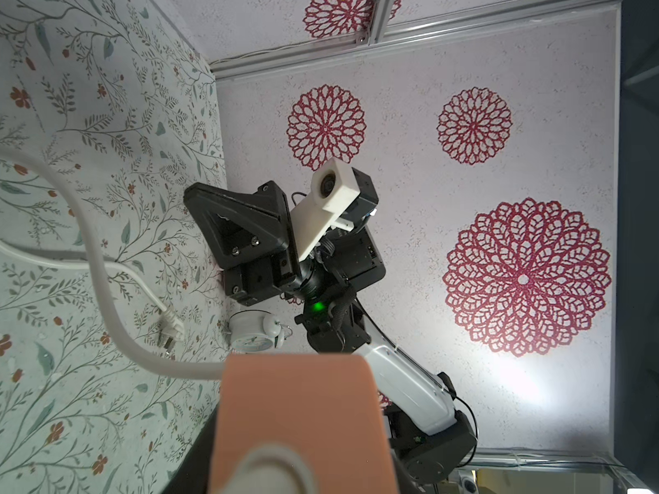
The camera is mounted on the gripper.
Input: I'm trying to figure out if point (12, 378) or point (177, 417) is closer to the camera. Which?
Output: Out of point (12, 378) and point (177, 417), closest to the camera is point (12, 378).
Input: How far would I have to move to get from point (227, 392) to point (149, 265) in a straight line? Round it.
Output: The 3D distance between point (227, 392) and point (149, 265) comes to 15 inches.
Input: Now determine: point (227, 392) or point (498, 77), which is farther from the camera?
Output: Of the two, point (227, 392) and point (498, 77), the farther is point (498, 77).
Input: the depth at point (149, 265)? Round it.
Output: From the lens, point (149, 265) is about 14 inches away.
